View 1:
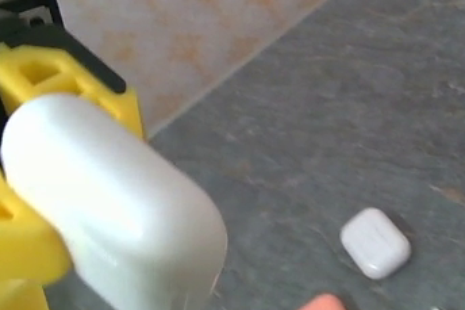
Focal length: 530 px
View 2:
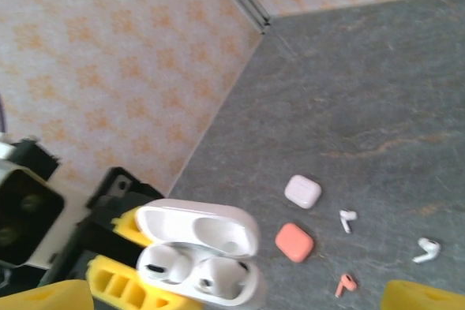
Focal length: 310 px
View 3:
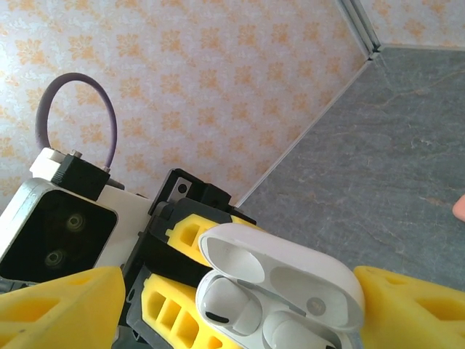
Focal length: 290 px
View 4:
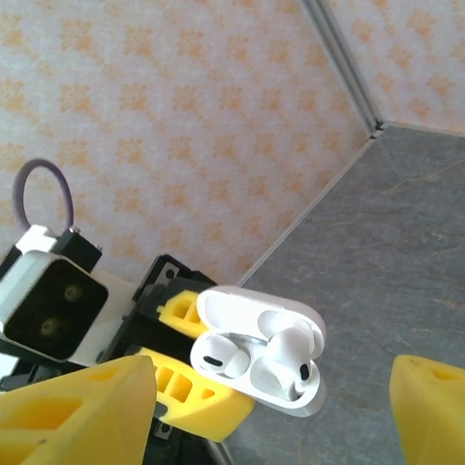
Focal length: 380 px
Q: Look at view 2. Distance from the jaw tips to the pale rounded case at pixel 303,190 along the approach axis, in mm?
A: 358 millimetres
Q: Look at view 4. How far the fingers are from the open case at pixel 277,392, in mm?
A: 64 millimetres
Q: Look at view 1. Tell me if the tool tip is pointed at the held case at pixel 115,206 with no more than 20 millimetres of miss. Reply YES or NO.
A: NO
